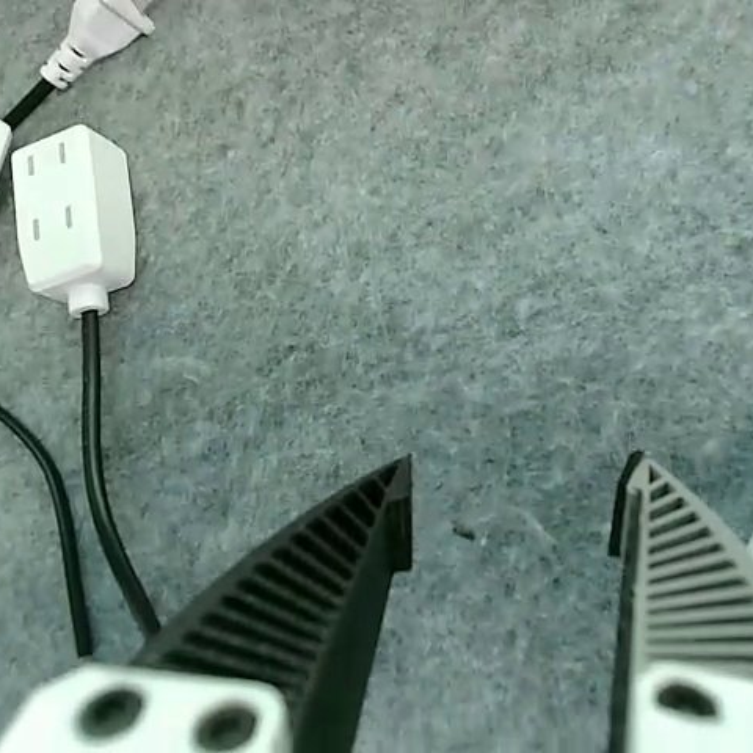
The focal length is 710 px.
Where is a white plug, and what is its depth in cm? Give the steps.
Pixel: (76, 234)
Endpoints: (64, 132), (86, 309)
Span in pixels = sqrt((86 - 64)^2 + (309 - 132)^2) = 178 px
Physical span: about 5.4 cm
Depth = focal length * physical span / span in pixels = 710 * 5.4 / 178 = 21.5 cm
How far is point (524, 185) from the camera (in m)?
0.193
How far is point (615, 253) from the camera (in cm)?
18.3
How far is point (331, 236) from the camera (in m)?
0.206
